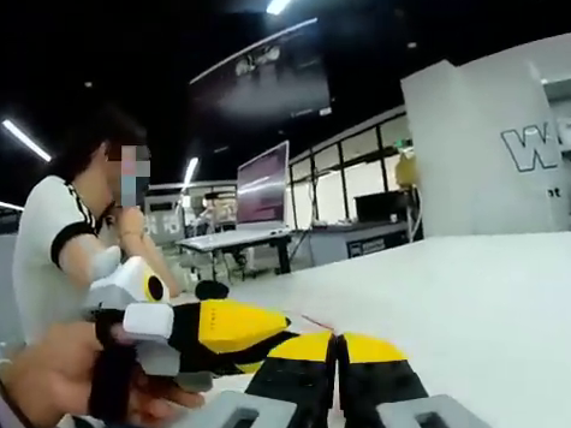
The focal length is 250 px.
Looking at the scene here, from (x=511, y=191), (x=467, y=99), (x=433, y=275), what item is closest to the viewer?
(x=433, y=275)

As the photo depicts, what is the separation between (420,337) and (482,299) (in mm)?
147

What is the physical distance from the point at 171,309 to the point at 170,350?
0.023 m

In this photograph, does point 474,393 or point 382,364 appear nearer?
point 382,364

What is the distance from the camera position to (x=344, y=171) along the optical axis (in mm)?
4723

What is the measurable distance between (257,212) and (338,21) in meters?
2.308

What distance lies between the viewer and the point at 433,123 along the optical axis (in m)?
2.463

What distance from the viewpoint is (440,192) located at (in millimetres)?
2476

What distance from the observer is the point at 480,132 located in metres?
2.013

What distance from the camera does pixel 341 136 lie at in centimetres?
471.2

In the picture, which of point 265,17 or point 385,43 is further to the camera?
point 385,43

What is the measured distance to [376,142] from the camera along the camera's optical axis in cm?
404.9

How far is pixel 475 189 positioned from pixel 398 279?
2416mm

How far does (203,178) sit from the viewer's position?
543.4 cm

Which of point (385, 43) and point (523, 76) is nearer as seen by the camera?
point (523, 76)

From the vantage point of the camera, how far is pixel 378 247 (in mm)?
2488

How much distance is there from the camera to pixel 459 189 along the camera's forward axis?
2283 mm

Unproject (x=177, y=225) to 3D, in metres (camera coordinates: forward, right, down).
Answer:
(5.401, -2.474, 0.250)

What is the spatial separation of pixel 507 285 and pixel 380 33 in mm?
2785

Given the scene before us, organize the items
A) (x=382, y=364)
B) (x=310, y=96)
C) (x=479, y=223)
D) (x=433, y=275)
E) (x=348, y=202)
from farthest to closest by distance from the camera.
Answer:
(x=348, y=202) > (x=479, y=223) > (x=310, y=96) > (x=433, y=275) > (x=382, y=364)

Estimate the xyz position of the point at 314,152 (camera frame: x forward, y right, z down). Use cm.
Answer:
(537.3, 60.5, -134.4)

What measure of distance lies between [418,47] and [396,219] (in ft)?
6.902

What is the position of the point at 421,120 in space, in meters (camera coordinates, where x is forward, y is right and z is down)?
(2.588, 1.593, -1.144)
